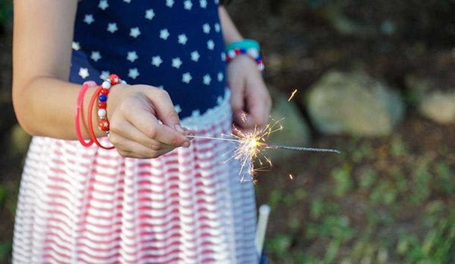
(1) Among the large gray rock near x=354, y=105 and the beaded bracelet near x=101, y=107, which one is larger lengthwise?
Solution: large gray rock
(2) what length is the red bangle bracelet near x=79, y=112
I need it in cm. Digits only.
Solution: 6.0
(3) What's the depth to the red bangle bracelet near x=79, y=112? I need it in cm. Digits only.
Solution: 93.6
